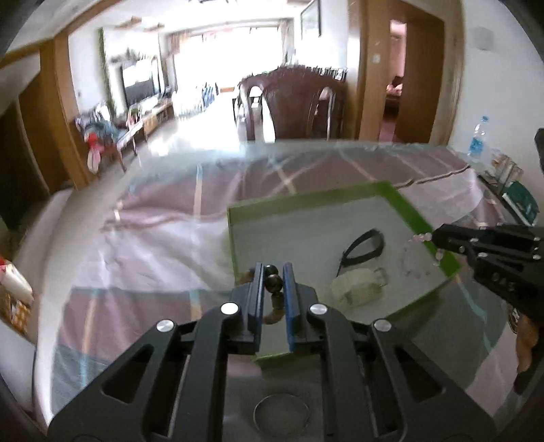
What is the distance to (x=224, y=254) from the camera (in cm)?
31.6

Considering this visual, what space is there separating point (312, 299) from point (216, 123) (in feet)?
12.218

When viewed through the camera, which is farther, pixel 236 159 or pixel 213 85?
pixel 213 85

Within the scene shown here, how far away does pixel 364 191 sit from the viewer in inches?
13.06

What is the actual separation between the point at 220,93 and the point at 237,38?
5.307 ft

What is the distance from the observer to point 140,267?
0.295m

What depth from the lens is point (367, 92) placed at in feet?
5.653

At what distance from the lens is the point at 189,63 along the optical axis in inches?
158.25

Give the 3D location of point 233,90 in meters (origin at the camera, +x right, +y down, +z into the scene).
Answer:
(-1.024, -3.326, 4.758)

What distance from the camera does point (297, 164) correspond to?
51.7 centimetres

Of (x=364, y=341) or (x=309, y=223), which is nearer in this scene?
(x=364, y=341)

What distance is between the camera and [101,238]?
1.122 ft

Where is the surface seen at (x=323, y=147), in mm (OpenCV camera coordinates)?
(153, -209, 598)

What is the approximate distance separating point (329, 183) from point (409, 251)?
23.7cm

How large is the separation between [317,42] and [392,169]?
3.629 metres

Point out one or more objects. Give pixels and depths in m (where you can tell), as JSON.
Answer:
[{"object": "black band", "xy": [364, 246]}, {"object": "water bottle", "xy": [478, 136]}, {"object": "green-rimmed tray", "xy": [413, 210], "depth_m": 0.273}, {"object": "dark wooden chair", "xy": [299, 101], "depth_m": 0.820}, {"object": "pale cloth pouch", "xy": [355, 285], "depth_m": 0.205}, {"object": "brown beaded bracelet", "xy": [276, 283]}]

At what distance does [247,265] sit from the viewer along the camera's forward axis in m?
0.293

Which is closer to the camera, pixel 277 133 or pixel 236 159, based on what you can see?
pixel 236 159
